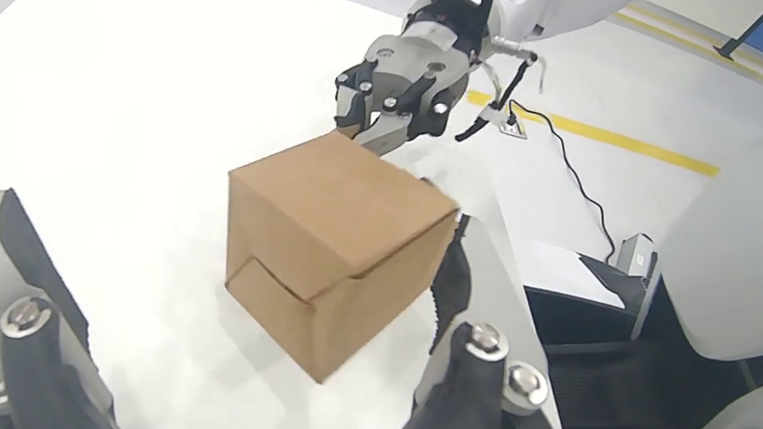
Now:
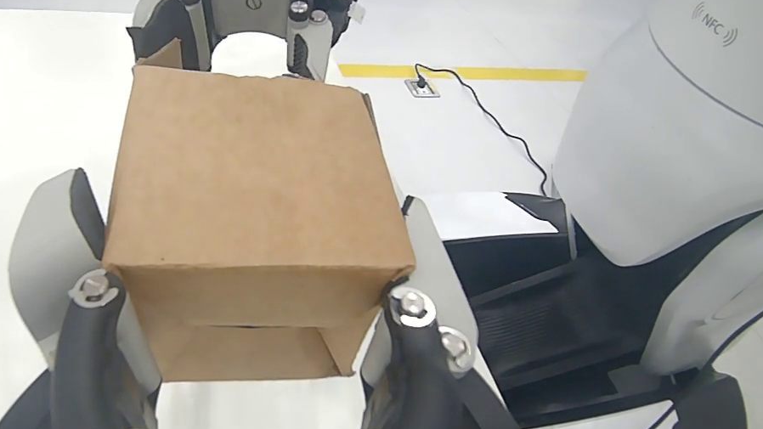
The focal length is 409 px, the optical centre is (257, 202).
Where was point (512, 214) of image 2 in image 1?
[582, 277]
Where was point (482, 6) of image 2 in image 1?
[592, 59]
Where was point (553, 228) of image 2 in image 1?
[620, 303]
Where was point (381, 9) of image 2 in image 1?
hidden
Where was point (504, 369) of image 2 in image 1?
hidden
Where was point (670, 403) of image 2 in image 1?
out of view
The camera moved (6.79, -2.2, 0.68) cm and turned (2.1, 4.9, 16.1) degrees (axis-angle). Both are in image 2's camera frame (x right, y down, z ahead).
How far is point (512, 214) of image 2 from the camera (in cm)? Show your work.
In image 1: (582, 277)
Lens distortion: too large to triangulate
Estimated depth ~ 78.1 cm
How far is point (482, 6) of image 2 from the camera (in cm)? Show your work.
In image 1: (592, 59)
Lens distortion: too large to triangulate
Estimated depth ~ 240.5 cm
